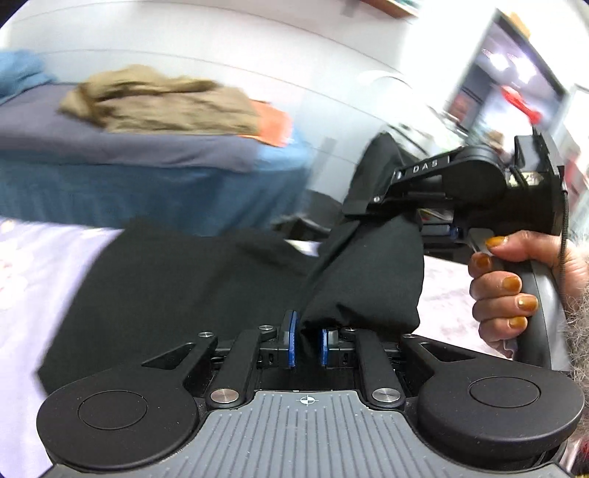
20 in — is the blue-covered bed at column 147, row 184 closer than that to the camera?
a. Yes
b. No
b
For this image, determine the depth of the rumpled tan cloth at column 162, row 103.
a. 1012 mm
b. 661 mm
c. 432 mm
b
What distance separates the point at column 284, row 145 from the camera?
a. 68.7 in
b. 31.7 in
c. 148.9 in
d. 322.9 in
b
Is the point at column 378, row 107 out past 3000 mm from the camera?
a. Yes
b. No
b
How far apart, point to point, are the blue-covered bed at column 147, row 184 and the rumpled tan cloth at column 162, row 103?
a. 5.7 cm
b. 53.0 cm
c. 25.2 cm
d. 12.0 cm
c
